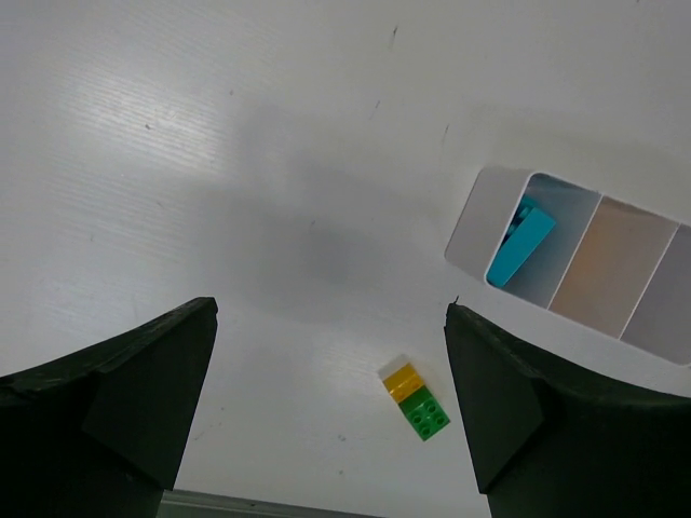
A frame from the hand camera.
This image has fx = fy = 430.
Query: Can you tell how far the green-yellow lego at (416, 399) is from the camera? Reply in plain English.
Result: In camera coordinates, the green-yellow lego at (416, 399) has a depth of 38.1 cm.
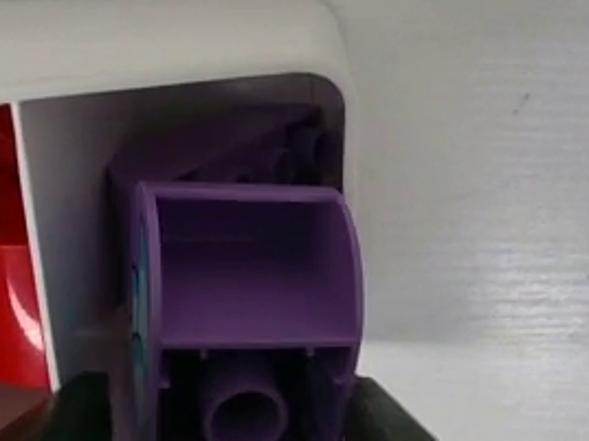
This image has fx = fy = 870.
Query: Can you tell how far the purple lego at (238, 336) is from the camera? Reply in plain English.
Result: In camera coordinates, the purple lego at (238, 336) has a depth of 12.4 cm.
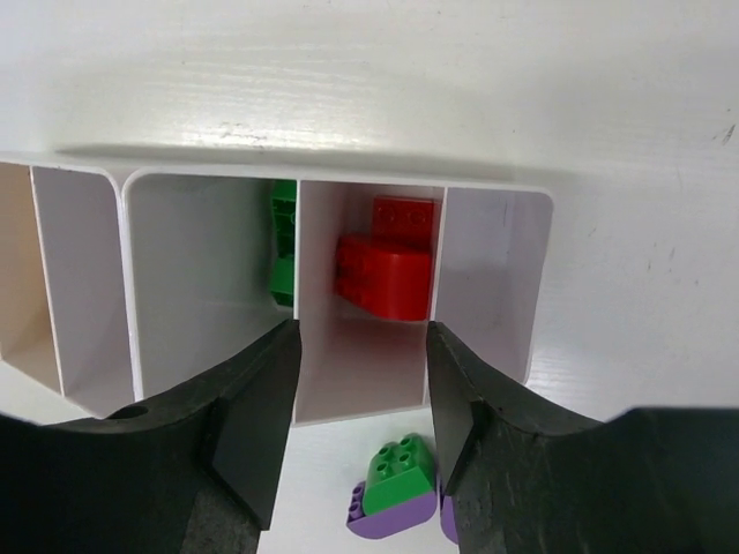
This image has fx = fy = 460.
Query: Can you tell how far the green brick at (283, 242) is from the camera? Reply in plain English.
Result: In camera coordinates, the green brick at (283, 242) has a depth of 25.8 cm.
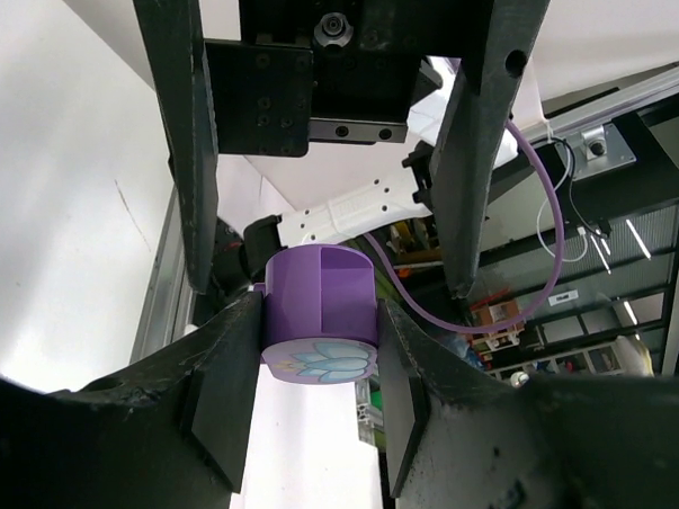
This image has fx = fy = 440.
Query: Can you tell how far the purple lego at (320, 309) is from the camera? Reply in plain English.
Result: In camera coordinates, the purple lego at (320, 309) has a depth of 13.6 cm.
